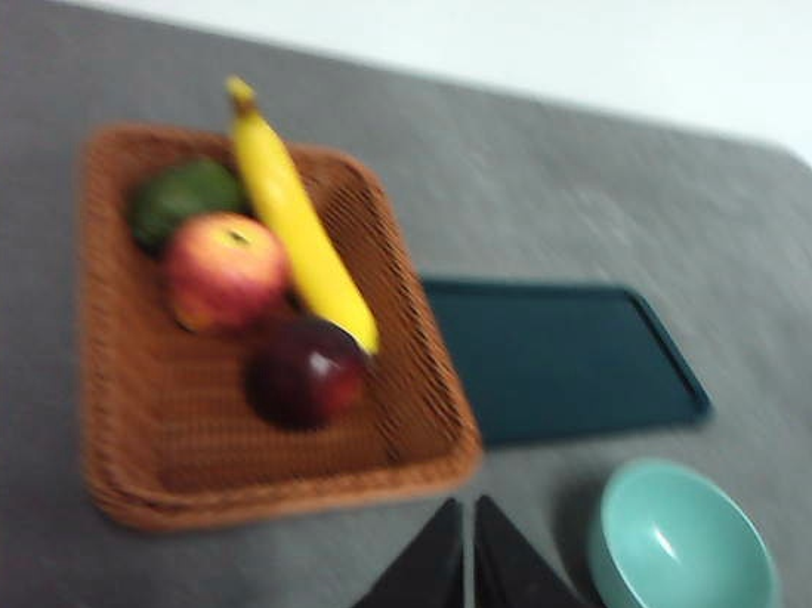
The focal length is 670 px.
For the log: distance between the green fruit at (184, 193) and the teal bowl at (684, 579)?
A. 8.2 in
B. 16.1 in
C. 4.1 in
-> B. 16.1 in
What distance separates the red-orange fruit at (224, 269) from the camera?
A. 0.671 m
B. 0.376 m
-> B. 0.376 m
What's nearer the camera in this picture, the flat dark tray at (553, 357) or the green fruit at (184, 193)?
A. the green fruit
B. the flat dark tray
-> A. the green fruit
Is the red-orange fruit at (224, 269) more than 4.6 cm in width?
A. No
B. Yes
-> B. Yes
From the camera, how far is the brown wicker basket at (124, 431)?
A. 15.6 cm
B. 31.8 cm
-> B. 31.8 cm
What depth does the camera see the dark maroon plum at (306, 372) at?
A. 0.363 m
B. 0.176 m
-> A. 0.363 m
